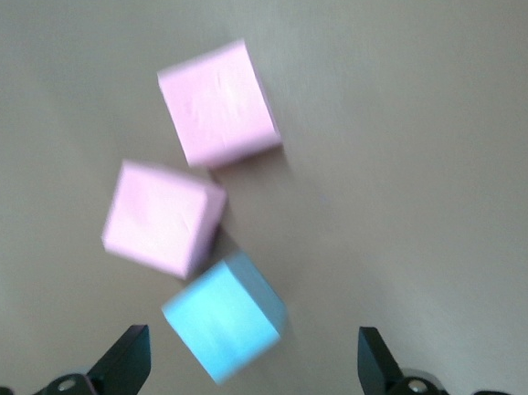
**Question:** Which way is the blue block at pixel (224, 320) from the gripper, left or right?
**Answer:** Left.

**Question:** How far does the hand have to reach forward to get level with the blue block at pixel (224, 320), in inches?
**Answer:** 3.1 inches.

